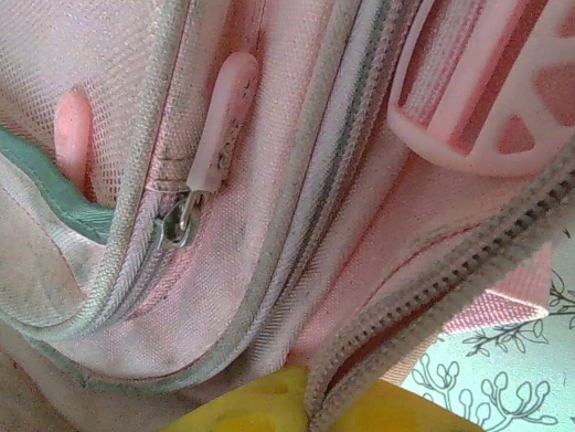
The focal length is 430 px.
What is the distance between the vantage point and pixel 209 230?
10.5cm

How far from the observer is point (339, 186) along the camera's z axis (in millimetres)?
88

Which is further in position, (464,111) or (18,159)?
(18,159)

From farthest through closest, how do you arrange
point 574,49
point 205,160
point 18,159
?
point 18,159 → point 205,160 → point 574,49

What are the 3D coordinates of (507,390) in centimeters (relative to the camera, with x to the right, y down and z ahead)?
(5.6, 4.4, 10.6)

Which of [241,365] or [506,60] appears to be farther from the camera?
[241,365]

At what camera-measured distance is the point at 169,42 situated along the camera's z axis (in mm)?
81

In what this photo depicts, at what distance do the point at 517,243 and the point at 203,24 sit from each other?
6.7cm

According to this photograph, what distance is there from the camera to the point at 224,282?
10.5 cm

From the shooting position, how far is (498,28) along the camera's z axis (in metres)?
0.069

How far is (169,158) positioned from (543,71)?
0.071 metres

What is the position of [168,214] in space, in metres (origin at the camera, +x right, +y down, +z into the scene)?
(-0.026, 0.000, 0.097)

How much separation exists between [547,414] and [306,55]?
0.100 metres

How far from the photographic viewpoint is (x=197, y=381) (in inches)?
4.61

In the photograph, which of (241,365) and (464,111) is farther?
(241,365)

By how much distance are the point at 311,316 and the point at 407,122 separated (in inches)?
1.98

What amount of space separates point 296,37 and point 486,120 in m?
0.038

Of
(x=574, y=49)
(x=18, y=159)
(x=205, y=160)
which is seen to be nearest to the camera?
(x=574, y=49)

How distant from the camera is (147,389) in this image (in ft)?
0.419

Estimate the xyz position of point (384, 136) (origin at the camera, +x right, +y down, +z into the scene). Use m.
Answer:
(0.020, -0.016, 0.086)

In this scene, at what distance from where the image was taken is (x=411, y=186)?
8.8 centimetres

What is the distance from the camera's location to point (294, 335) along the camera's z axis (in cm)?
10.4

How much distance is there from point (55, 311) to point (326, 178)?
0.091 meters
